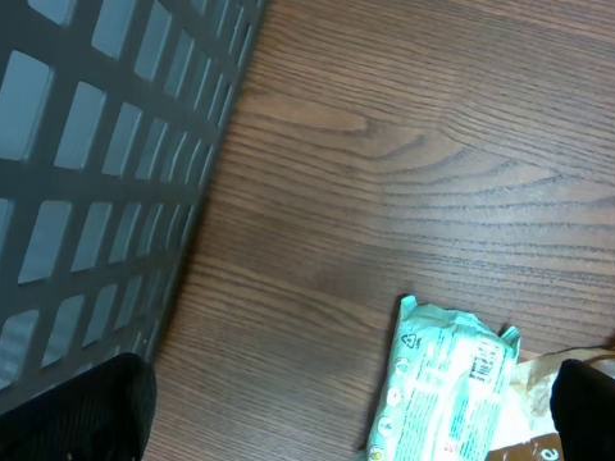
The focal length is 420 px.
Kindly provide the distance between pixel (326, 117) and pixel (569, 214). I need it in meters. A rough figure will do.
Roughly 0.17 m.

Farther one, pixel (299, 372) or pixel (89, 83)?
Pixel (299, 372).

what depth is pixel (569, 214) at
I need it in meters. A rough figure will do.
Roughly 0.26 m.

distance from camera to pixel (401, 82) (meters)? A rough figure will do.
Roughly 0.28 m.

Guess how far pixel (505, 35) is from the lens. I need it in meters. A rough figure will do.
Roughly 0.26 m.

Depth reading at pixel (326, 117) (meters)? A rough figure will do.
Roughly 0.28 m.

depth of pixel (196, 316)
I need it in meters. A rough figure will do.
Roughly 0.30 m.

